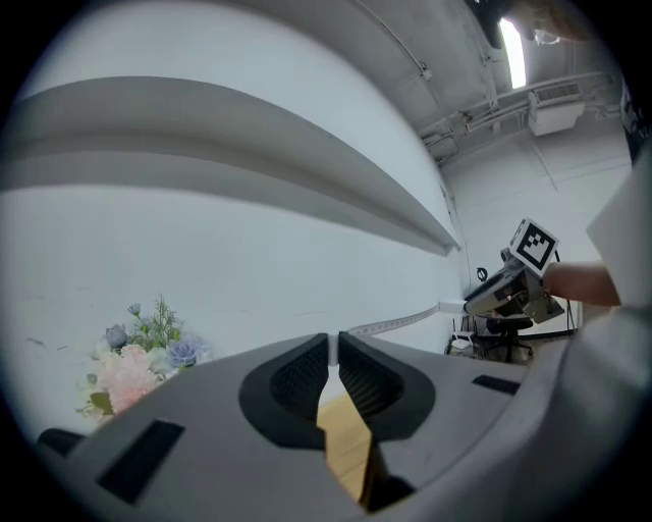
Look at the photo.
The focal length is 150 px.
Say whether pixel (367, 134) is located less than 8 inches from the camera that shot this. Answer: no
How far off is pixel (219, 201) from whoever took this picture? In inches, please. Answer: It's 11.7 inches away.
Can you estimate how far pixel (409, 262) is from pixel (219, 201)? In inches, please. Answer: I get 37.5 inches.
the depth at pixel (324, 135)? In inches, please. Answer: Around 12.9 inches.
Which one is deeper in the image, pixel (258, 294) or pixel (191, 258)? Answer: It's pixel (258, 294).
